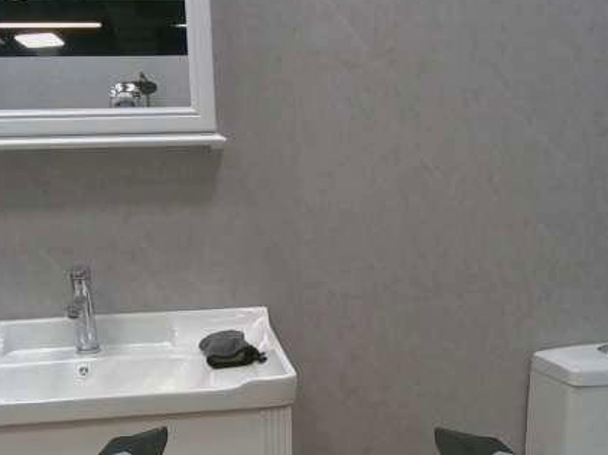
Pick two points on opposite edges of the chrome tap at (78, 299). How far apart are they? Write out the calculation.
Physical size ≈ 19.1 cm
Opposite edges: (75, 266), (85, 352)
Apparent size = √((85 - 75)² + (352 - 266)²) = 87 px
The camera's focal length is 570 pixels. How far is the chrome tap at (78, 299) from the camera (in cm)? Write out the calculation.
Distance from the camera = focal length × physical size / apparent size = 570 × 19.1 / 87 = 125.1 cm
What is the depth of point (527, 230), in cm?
139.2
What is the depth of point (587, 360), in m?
1.342
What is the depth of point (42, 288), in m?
1.275
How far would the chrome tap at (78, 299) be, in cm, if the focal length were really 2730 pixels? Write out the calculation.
Distance from the camera = focal length × physical size / apparent size = 2730 × 19.1 / 87 = 599.3 cm
